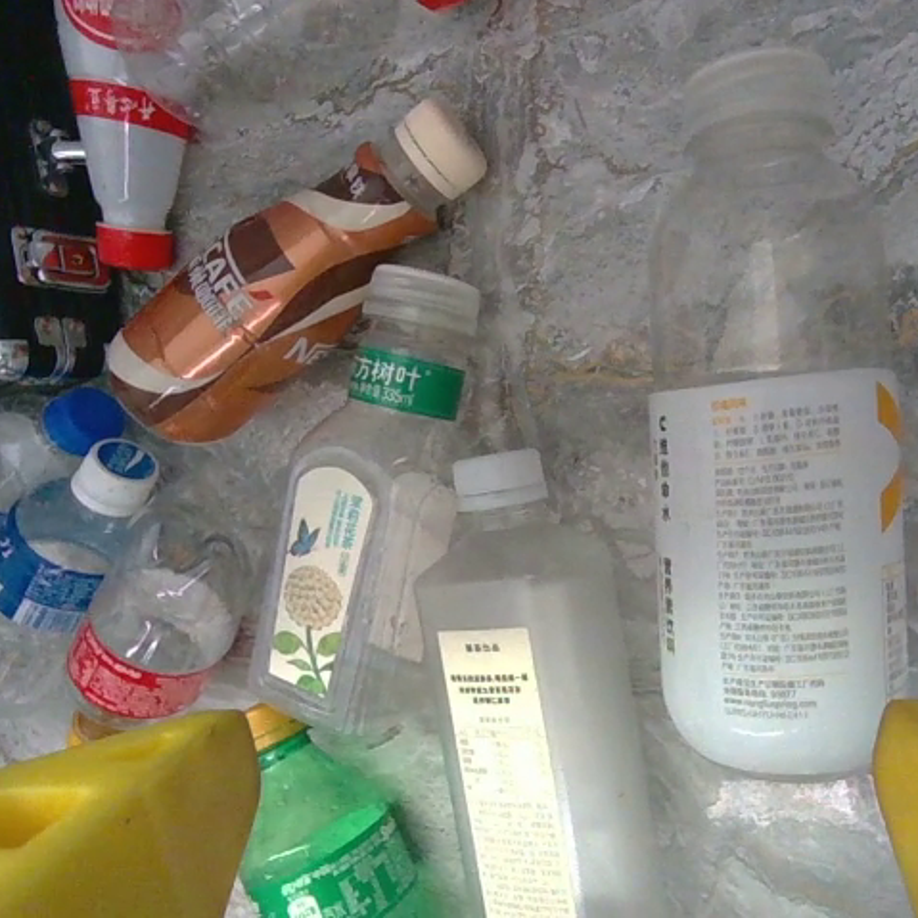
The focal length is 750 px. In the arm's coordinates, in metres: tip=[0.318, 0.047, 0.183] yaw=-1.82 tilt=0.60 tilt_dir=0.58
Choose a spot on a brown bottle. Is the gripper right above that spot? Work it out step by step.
Brown bottle: at (259, 286)
Spot straight below the gripper: (747, 582)
Gap right in the image ≈ -0.173 m
Gap up in the image ≈ 0.090 m
Image right, in the arm's axes = (cos(yaw), sin(yaw)) = (cos(-1.82), sin(-1.82)) = (-0.247, -0.969)
Image up, in the arm's axes = (-sin(yaw), cos(yaw)) = (0.969, -0.247)
Move = gap right * image right + gap up * image up = -0.173 * (-0.247, -0.969) + 0.090 * (0.969, -0.247) = (0.130, 0.145) m
Goal = tip + move = (0.318, 0.047) + (0.130, 0.145) = (0.448, 0.192) m
Length of the move = sqrt(0.130^2 + 0.145^2) = 0.195 m
Lined up (within 0.02 m)? 0.195 >= 0.02, so no
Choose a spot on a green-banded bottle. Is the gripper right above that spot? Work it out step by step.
Green-banded bottle: at (355, 554)
Spot straight below the gripper: (747, 582)
Gap right in the image ≈ -0.130 m
Gap up in the image ≈ -0.002 m
Image right, in the arm's axes = (cos(yaw), sin(yaw)) = (cos(-1.82), sin(-1.82)) = (-0.247, -0.969)
Image up, in the arm's axes = (-sin(yaw), cos(yaw)) = (0.969, -0.247)
Move = gap right * image right + gap up * image up = -0.130 * (-0.247, -0.969) + (-0.002) * (0.969, -0.247) = (0.030, 0.126) m
Goal = tip + move = (0.318, 0.047) + (0.030, 0.126) = (0.348, 0.173) m
Length of the move = sqrt(0.030^2 + 0.126^2) = 0.130 m
Lined up (within 0.02 m)? 0.130 >= 0.02, so no
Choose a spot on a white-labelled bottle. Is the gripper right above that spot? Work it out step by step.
White-labelled bottle: at (518, 708)
Spot straight below the gripper: (747, 582)
Gap right in the image ≈ -0.072 m
Gap up in the image ≈ -0.046 m
Image right, in the arm's axes = (cos(yaw), sin(yaw)) = (cos(-1.82), sin(-1.82)) = (-0.247, -0.969)
Image up, in the arm's axes = (-sin(yaw), cos(yaw)) = (0.969, -0.247)
Move = gap right * image right + gap up * image up = -0.072 * (-0.247, -0.969) + (-0.046) * (0.969, -0.247) = (-0.027, 0.081) m
Goal = tip + move = (0.318, 0.047) + (-0.027, 0.081) = (0.291, 0.128) m
Length of the move = sqrt((-0.027)^2 + 0.081^2) = 0.085 m
Lined up (within 0.02 m)? 0.085 >= 0.02, so no
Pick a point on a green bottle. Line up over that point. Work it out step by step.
Green bottle: at (326, 851)
Spot straight below the gripper: (747, 582)
Gap right in the image ≈ -0.166 m
Gap up in the image ≈ -0.123 m
Image right, in the arm's axes = (cos(yaw), sin(yaw)) = (cos(-1.82), sin(-1.82)) = (-0.247, -0.969)
Image up, in the arm's axes = (-sin(yaw), cos(yaw)) = (0.969, -0.247)
Move = gap right * image right + gap up * image up = -0.166 * (-0.247, -0.969) + (-0.123) * (0.969, -0.247) = (-0.078, 0.191) m
Goal = tip + move = (0.318, 0.047) + (-0.078, 0.191) = (0.240, 0.238) m
Length of the move = sqrt((-0.078)^2 + 0.191^2) = 0.206 m
Lined up before the move (within 0.02 m)? 0.206 >= 0.02, so no
